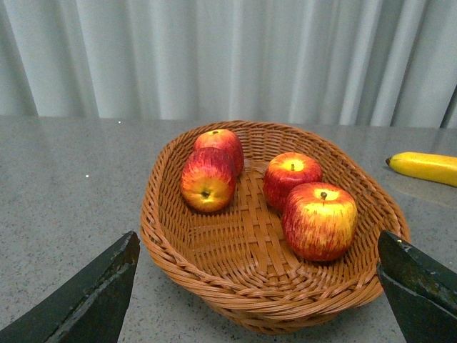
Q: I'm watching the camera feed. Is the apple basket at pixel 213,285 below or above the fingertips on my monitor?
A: Below.
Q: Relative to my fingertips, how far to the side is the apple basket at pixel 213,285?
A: 1.8 cm left.
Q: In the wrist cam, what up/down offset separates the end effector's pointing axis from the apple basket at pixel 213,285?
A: 8.7 cm down.
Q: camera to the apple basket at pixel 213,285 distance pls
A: Roughly 18.8 cm.
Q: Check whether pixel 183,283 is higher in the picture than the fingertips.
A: No.
